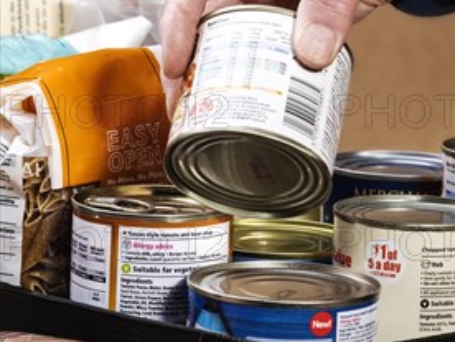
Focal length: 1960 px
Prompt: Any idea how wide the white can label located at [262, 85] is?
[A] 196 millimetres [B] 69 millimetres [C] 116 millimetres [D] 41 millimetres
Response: [B] 69 millimetres

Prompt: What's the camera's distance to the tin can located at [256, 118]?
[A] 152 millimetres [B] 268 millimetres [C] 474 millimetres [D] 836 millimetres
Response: [D] 836 millimetres

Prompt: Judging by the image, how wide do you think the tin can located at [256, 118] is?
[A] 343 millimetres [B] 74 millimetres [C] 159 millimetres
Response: [B] 74 millimetres

